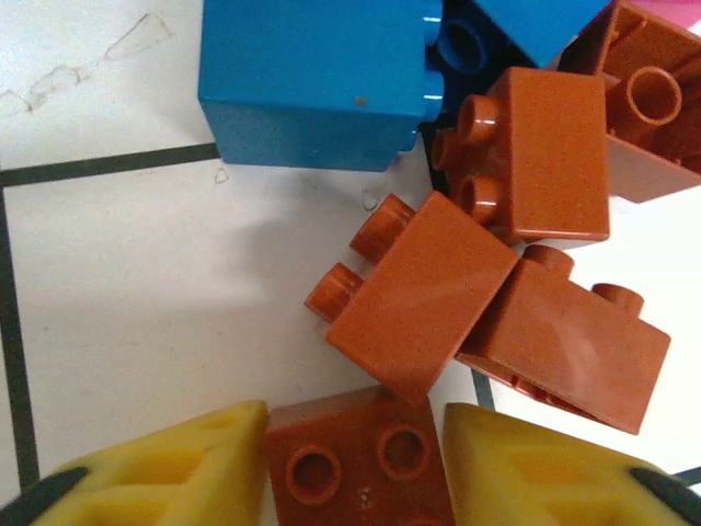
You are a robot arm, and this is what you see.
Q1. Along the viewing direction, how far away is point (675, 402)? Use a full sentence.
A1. The camera's distance to point (675, 402) comes out to 10.9 cm.

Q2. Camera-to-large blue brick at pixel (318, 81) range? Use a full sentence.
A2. The distance from the camera to the large blue brick at pixel (318, 81) is 7.3 cm.

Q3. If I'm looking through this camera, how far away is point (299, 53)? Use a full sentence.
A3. From the viewpoint of this photo, point (299, 53) is 7.3 cm away.

